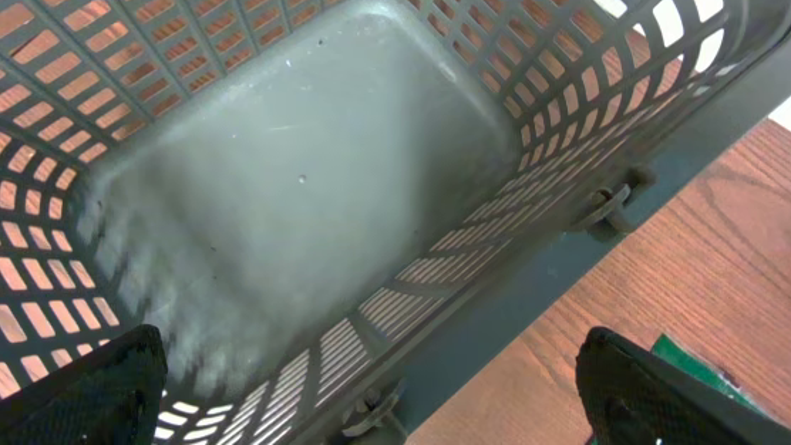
- Suppose another picture is butted against this photo's right edge. Is the green packet near <689, 358> nearer that shared border than the opposite edge?
= yes
- To bring the green packet near <689, 358> and the gripper together by moving only the gripper, which way should it go in the camera view: left or right?
= right
